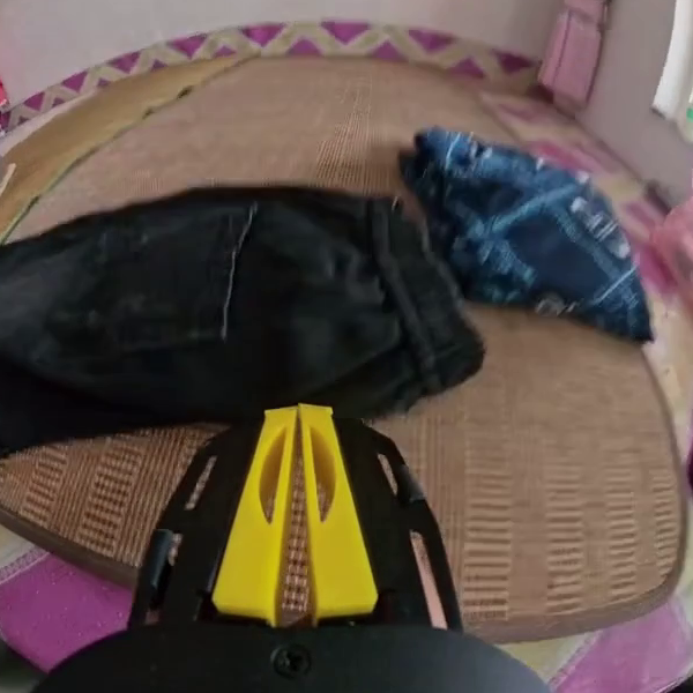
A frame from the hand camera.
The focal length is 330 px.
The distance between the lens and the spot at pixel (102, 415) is 256 millimetres.
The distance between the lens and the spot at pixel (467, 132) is 690 millimetres.
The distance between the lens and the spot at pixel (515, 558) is 229 millimetres.
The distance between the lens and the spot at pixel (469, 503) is 259 millimetres.
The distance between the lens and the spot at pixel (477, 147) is 495 millimetres.
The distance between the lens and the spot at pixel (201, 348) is 281 millimetres.
